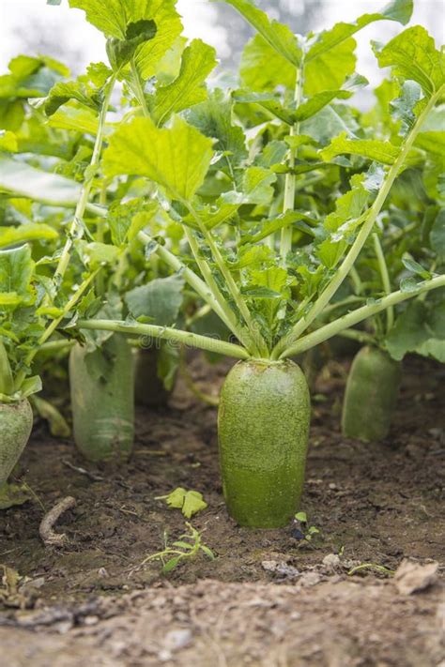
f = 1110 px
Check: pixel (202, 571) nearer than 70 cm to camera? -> no
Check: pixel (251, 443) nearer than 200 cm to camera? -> yes
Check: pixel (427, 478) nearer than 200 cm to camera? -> yes
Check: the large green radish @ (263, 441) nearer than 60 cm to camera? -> no
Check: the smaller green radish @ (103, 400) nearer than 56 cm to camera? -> no
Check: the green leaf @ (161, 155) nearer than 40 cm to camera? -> no
